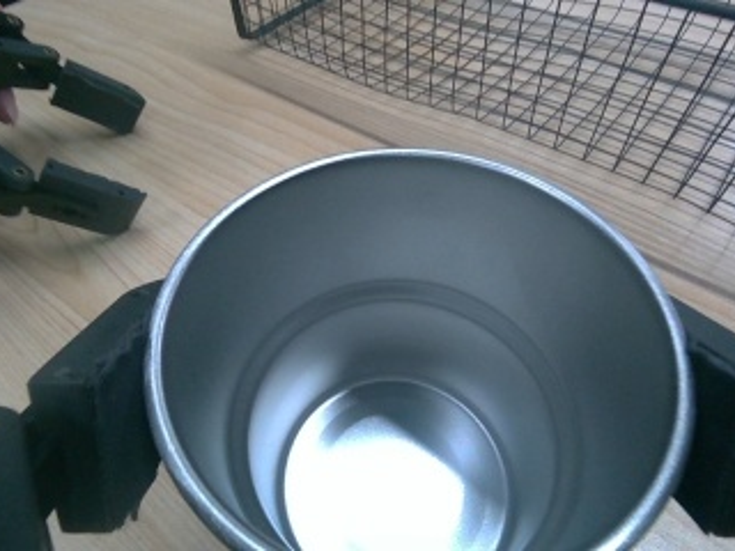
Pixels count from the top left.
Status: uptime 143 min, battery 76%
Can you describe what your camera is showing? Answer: I see an open metal cup between dark gripper fingers, with a black wire basket and another pair of dark gripper fingers on a light wooden surface.
Is point <24, 228> farther from the camera than point <720, 267>, or is it the other way around? Answer: point <24, 228>
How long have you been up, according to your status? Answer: My uptime is 143 minutes.
Report the depth value at point <504, 338>. Answer: about 10.8 cm
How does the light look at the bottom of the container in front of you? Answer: There is a bright, washed-out glare on the shiny bottom.
Tell me how far into the scene point <373, 453> sits, measured from the camera. Answer: about 11.9 cm
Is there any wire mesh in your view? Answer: Yes, there is.
Is point <630, 99> further away from the camera than the steel cup near <416, 354>? Write 1 for yes and 0 for no. Answer: 1
